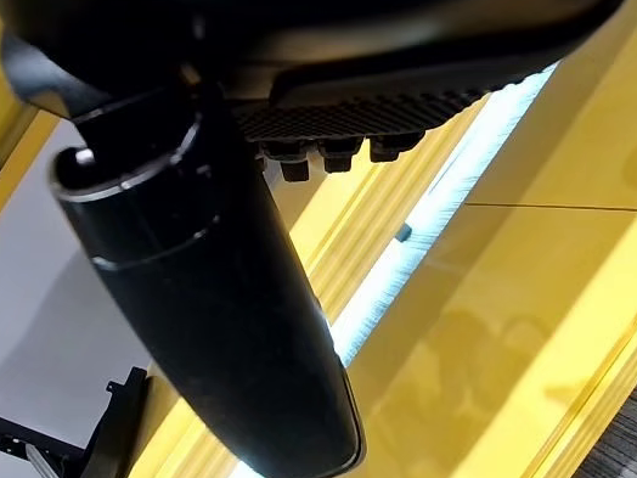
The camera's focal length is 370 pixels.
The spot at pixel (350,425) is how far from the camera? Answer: The depth is 7.9 centimetres.
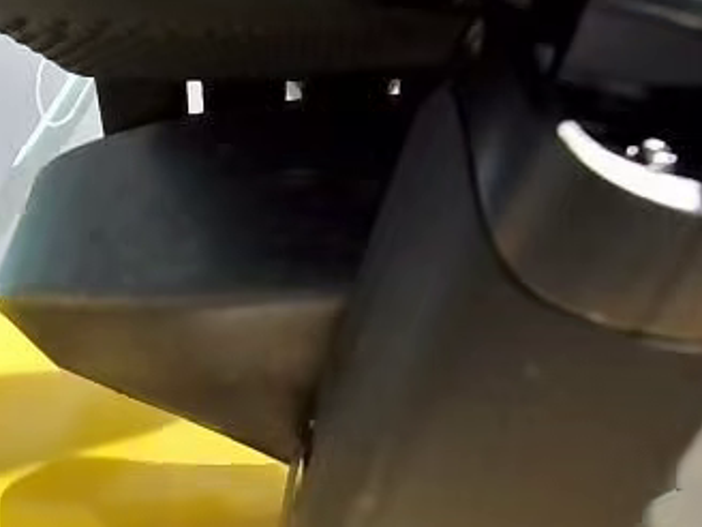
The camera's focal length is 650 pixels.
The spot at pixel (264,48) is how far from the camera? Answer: The depth is 6.4 centimetres.
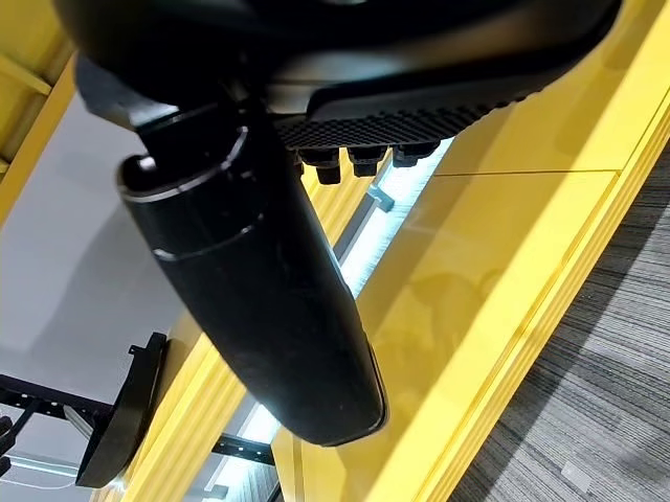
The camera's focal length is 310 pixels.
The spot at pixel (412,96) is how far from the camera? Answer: The depth is 5.2 centimetres.
